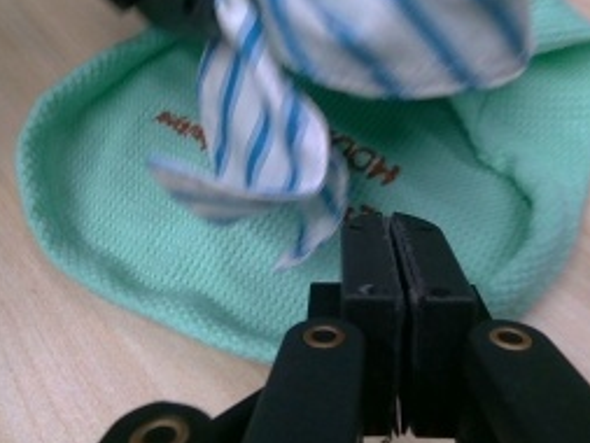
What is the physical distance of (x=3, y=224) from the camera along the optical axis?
0.563 ft

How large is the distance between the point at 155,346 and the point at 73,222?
0.052 m

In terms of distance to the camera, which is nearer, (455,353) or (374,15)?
(455,353)

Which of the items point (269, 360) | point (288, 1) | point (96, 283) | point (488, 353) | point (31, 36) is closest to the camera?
point (488, 353)

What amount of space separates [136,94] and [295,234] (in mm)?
85

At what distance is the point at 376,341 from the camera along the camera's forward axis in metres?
0.068

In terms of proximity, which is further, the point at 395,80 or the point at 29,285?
the point at 29,285

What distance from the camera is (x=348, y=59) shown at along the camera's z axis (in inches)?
3.87

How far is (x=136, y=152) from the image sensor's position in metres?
0.177

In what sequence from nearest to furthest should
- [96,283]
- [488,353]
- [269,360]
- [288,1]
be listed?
1. [488,353]
2. [288,1]
3. [269,360]
4. [96,283]

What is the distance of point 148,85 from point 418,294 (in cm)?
15.4

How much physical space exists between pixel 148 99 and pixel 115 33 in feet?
0.135

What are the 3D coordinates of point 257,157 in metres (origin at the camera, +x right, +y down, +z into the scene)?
(-0.008, -0.013, 0.107)

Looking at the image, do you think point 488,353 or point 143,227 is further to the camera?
point 143,227

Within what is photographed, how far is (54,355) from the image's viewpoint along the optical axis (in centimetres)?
14.7

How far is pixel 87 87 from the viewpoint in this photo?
7.25 inches

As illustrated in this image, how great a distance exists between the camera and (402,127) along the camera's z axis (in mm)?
167

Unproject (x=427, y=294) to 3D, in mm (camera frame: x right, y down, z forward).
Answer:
(18, 10, 66)

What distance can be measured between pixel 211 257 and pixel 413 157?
0.233 feet

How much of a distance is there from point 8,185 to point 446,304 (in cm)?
16.5

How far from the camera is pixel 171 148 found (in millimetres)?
176

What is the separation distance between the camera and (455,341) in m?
0.066

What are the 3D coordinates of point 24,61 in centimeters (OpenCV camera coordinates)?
(-10.6, -6.3, 20.7)
